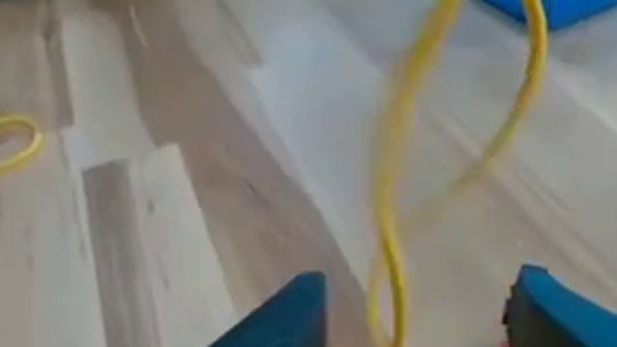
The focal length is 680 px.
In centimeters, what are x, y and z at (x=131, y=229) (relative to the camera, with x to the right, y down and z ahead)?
(-7.0, 2.3, 27.6)

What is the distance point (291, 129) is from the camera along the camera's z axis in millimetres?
315

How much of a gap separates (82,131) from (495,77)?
204 mm

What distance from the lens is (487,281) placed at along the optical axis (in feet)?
0.759

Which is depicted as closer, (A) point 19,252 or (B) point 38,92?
(A) point 19,252

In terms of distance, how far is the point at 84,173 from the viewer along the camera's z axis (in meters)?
0.309

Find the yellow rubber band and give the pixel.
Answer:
(464, 121)

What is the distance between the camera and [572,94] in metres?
0.310

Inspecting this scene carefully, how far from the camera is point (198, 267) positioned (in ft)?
0.837

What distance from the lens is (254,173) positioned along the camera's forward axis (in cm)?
29.4

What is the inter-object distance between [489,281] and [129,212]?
0.485 feet

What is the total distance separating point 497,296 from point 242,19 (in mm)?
248

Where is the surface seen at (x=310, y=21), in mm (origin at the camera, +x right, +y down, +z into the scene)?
(2, -88, 396)

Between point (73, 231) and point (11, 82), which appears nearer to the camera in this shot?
point (73, 231)

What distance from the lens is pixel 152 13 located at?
42.9 cm

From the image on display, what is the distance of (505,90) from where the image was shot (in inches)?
12.57

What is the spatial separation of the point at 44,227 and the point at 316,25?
0.190m

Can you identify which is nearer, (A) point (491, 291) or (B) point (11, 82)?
(A) point (491, 291)
